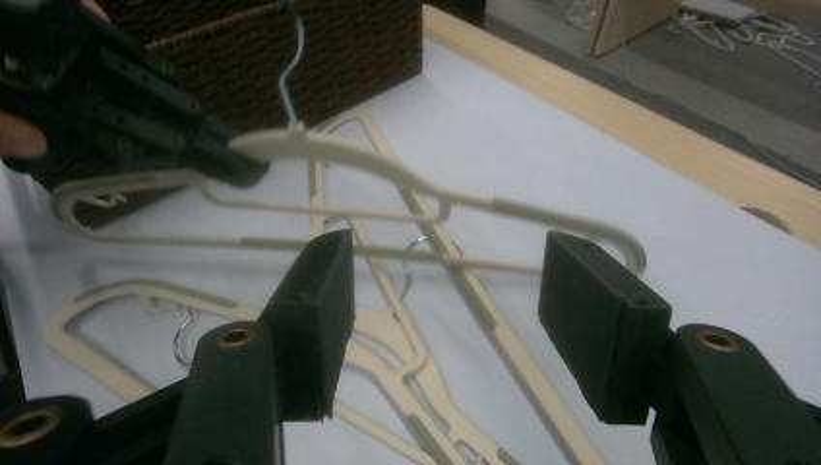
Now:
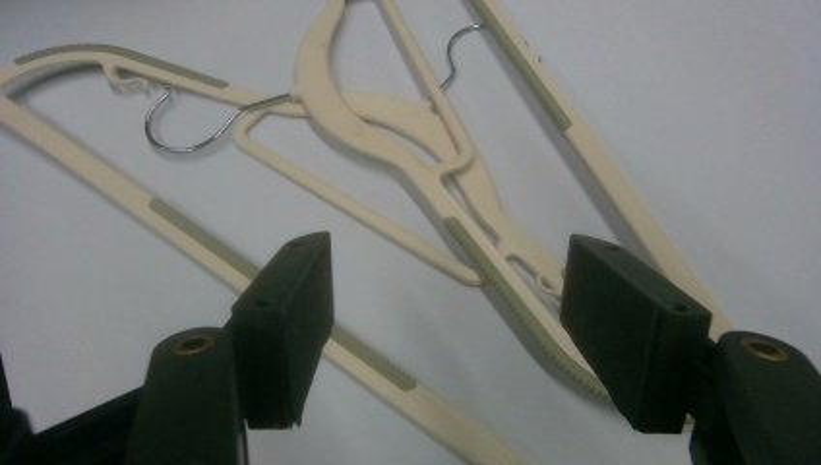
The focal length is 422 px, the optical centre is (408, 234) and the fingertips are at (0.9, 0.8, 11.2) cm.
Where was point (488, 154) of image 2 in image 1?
[439, 353]
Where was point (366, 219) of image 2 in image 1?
[349, 419]
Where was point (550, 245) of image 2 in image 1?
[489, 428]
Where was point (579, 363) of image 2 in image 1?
out of view
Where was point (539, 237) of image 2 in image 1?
[480, 421]
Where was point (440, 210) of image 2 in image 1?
[403, 408]
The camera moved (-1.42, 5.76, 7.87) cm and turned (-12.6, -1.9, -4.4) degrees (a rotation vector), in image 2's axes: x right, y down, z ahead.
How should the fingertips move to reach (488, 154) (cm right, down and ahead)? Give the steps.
In image 1: (439, 353)
Lens distortion: small
Corrected for the turn = (439, 353) rotated by (12.6, 1.9, 4.4) degrees = (446, 260)
Parallax in y = 260 - 154 = 106 px
Pixels from centre = 260 - 234 = 26 px
Depth = (focal length × move down - pixels from centre × move ahead) / parallax = (422 × 5.76 - 26 × 7.87) / 106 = (2430.72 - 204.62) / 106 = 2226.1 / 106 = 21.0 cm
Right of the camera = (x - centre x) × depth / focal length = (488 - 408) × 21.0 / 422 = 4.0 cm
Down from the camera = (y - centre y) × depth / focal length = (154 - 234) × 21.0 / 422 = -4.0 cm
From the fingertips = (right, down, depth) - fingertips = (4.0, -4.0, 21.0) - (0.9, 0.8, 11.2) = (3.1, -4.8, 9.8) cm
Between the fingers? no
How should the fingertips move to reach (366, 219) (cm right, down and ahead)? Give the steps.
In image 1: (349, 419)
Lens distortion: small
Corrected for the turn = (349, 419) rotated by (12.6, 1.9, 4.4) degrees = (357, 312)
Parallax in y = 312 - 219 = 93 px
Pixels from centre = 312 - 234 = 78 px
Depth = (focal length × move down - pixels from centre × move ahead) / parallax = (422 × 5.76 - 78 × 7.87) / 93 = (2430.72 - 613.86) / 93 = 1816.86 / 93 = 19.5 cm
Right of the camera = (x - centre x) × depth / focal length = (366 - 408) × 19.5 / 422 = -1.9 cm
Down from the camera = (y - centre y) × depth / focal length = (219 - 234) × 19.5 / 422 = -0.7 cm
From the fingertips = (right, down, depth) - fingertips = (-1.9, -0.7, 19.5) - (0.9, 0.8, 11.2) = (-2.8, -1.5, 8.3) cm
Between the fingers? no
